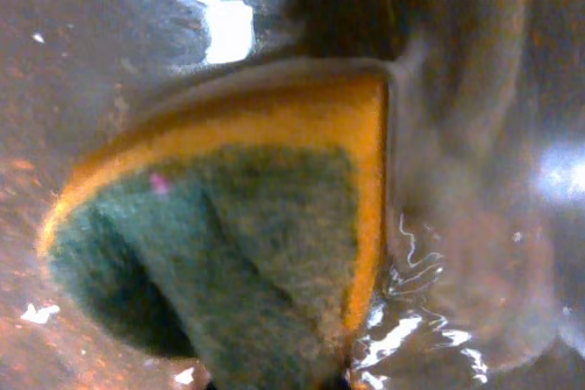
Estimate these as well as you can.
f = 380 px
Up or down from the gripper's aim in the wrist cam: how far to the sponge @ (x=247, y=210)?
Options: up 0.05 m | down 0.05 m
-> up 0.05 m
